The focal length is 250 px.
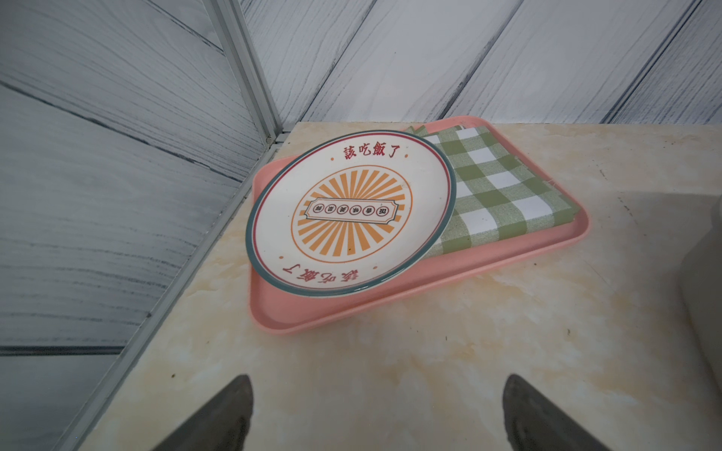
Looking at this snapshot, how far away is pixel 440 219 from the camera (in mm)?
198

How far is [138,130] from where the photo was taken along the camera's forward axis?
254 millimetres

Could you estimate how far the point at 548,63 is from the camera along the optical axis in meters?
0.306

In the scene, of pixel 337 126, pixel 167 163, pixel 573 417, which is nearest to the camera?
pixel 573 417

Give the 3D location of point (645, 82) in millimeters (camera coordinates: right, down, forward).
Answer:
(323, -170, 295)

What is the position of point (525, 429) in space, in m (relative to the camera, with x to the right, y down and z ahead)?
(0.048, 0.055, 0.077)

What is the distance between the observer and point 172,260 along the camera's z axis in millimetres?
288

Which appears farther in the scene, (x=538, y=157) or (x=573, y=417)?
(x=538, y=157)

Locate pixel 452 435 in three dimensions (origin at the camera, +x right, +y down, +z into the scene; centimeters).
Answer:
(5.0, 11.1, 14.9)

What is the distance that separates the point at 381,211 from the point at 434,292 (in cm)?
8.2

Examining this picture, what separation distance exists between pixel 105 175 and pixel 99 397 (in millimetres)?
177

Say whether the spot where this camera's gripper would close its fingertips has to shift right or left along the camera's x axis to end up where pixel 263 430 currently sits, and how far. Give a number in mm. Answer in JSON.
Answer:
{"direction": "left", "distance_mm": 66}

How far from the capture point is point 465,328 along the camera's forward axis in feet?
0.608

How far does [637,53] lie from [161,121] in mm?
530

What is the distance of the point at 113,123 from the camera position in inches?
9.26

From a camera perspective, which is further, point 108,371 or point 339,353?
point 108,371

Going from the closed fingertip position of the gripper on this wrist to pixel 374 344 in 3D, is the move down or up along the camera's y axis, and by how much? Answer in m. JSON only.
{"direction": "down", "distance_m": 0.023}

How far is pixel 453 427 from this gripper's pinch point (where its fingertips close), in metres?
0.095

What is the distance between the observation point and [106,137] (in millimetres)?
231

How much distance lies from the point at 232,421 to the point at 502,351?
16.7cm

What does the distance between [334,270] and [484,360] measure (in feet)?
0.402

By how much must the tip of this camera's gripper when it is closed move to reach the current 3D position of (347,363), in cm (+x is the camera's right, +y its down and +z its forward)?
(-1.5, 3.3, 8.2)

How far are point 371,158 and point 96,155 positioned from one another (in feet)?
0.827

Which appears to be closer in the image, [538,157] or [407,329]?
[407,329]

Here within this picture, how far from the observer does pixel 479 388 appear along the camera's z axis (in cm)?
16.3

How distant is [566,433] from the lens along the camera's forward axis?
6.5 cm

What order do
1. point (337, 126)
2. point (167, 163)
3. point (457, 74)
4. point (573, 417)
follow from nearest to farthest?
1. point (573, 417)
2. point (167, 163)
3. point (457, 74)
4. point (337, 126)
